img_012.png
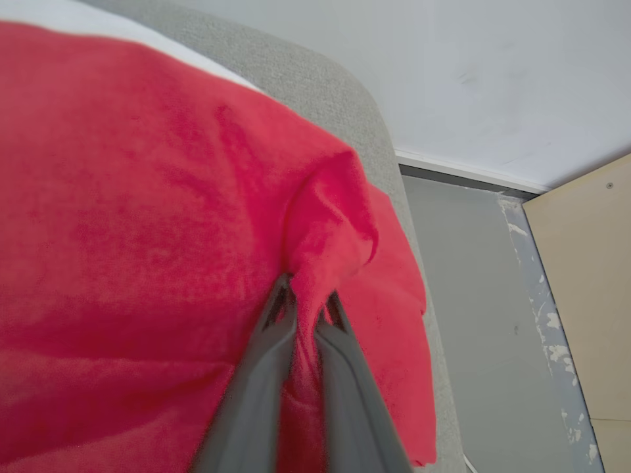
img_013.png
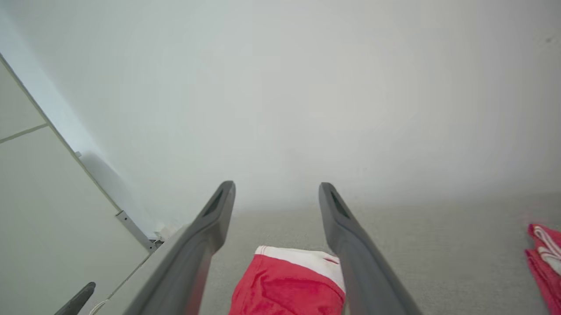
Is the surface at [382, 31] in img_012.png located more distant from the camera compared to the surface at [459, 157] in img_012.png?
No

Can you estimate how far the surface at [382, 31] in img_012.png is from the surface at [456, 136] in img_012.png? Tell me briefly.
Looks like 318 mm.

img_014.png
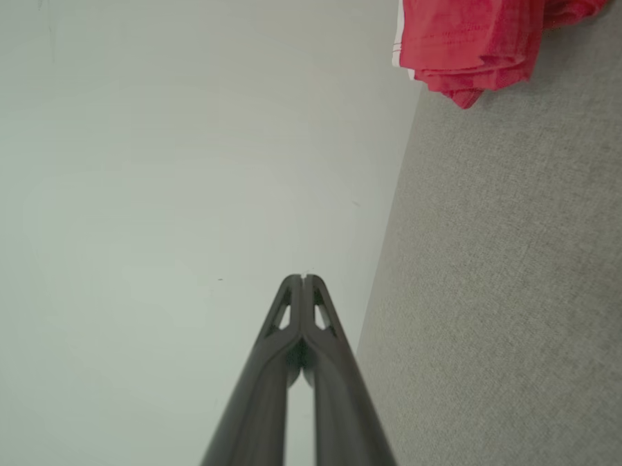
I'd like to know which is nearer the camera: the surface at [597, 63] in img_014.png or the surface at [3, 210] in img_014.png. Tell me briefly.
Should be the surface at [597, 63] in img_014.png.

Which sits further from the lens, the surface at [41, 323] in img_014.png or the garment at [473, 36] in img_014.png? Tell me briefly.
The surface at [41, 323] in img_014.png sits farther back.

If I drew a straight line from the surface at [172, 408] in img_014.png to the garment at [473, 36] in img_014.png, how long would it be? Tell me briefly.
About 664 mm.

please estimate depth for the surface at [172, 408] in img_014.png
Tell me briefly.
I'd say 585 mm.

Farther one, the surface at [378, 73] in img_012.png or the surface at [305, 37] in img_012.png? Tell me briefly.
My answer is the surface at [378, 73] in img_012.png.

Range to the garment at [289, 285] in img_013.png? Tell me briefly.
Looks like 289 mm.

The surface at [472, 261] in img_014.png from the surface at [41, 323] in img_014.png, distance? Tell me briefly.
Around 632 mm, point to point.

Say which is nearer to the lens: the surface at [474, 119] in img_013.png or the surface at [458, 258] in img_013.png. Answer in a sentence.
The surface at [458, 258] in img_013.png is closer to the camera.

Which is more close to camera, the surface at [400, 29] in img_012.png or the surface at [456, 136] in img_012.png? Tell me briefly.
The surface at [400, 29] in img_012.png is closer.

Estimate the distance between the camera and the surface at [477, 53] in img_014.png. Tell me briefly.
148 mm, roughly.

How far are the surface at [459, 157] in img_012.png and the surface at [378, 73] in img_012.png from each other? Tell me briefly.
approx 355 mm

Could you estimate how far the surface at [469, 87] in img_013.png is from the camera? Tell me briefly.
About 416 mm from the camera.

